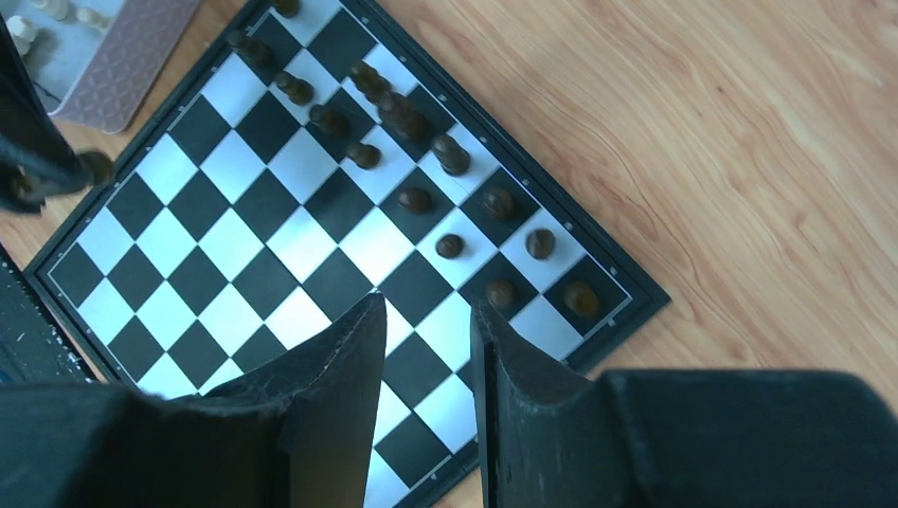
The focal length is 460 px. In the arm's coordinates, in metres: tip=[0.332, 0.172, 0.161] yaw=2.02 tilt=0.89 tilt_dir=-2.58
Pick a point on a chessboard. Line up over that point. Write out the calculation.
Chessboard: pixel (325, 182)
Where the gripper would land: (467, 282)
Error right in the picture ≈ -0.090 m
Error up in the picture ≈ 0.062 m
Picture right, in the arm's axes = (cos(yaw), sin(yaw)) = (cos(2.02), sin(2.02)) = (-0.434, 0.901)
Picture up, in the arm's axes = (-sin(yaw), cos(yaw)) = (-0.901, -0.434)
Move = error right * picture right + error up * picture up = -0.090 * (-0.434, 0.901) + 0.062 * (-0.901, -0.434) = (-0.017, -0.108) m
Goal = tip + move = (0.332, 0.172) + (-0.017, -0.108) = (0.315, 0.064) m
Distance to move = sqrt((-0.017)^2 + (-0.108)^2) = 0.109 m
Lined up before the move (within 0.02 m)? 0.109 >= 0.02, so no
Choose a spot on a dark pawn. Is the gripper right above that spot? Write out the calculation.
Dark pawn: pixel (453, 158)
Where the gripper would land: (467, 282)
Error right in the picture ≈ -0.004 m
Error up in the picture ≈ 0.068 m
Picture right, in the arm's axes = (cos(yaw), sin(yaw)) = (cos(2.02), sin(2.02)) = (-0.434, 0.901)
Picture up, in the arm's axes = (-sin(yaw), cos(yaw)) = (-0.901, -0.434)
Move = error right * picture right + error up * picture up = -0.004 * (-0.434, 0.901) + 0.068 * (-0.901, -0.434) = (-0.060, -0.033) m
Goal = tip + move = (0.332, 0.172) + (-0.060, -0.033) = (0.272, 0.139) m
Distance to move = sqrt((-0.060)^2 + (-0.033)^2) = 0.068 m
Lined up (within 0.02 m)? 0.068 >= 0.02, so no
